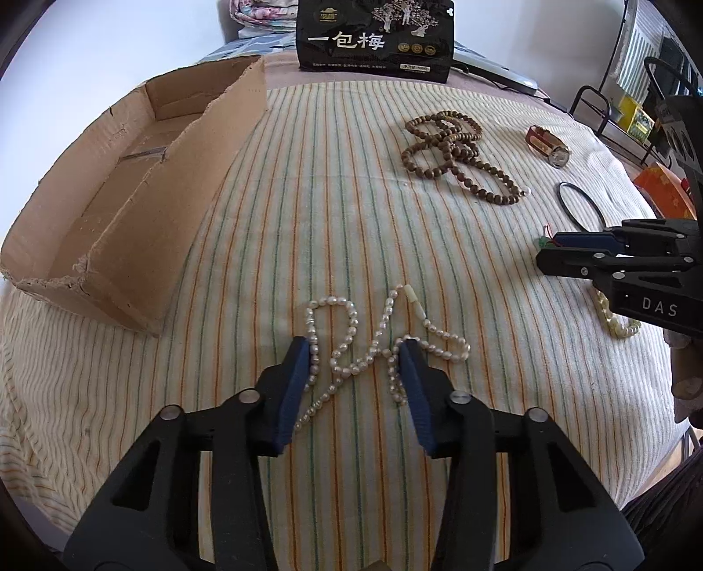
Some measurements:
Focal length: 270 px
please estimate depth for the spot at pixel [195, 386]
In centimetres, please.
Answer:
10.4
Give the depth of the spot at pixel [440, 91] relative to the camera. In centimetres, please.
Answer:
28.8
Now find how far the spot at pixel [558, 330] is from the spot at pixel [440, 91]. In centimetres, please.
Answer:
32.5
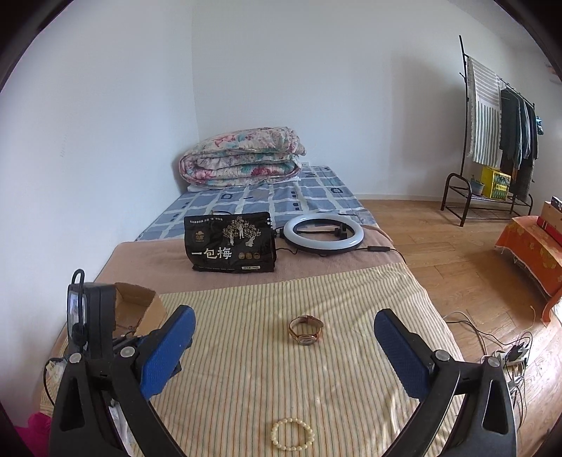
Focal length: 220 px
please estimate depth for the spot at pixel [309, 334]
In centimetres, please.
Answer:
38.0
Give the depth of the spot at pixel [190, 210] relative to the camera. In centimetres, please.
Answer:
98.7
Now find how far the spot at pixel [240, 329] is from the spot at pixel [316, 374]. In centimetres, please.
Answer:
17.2
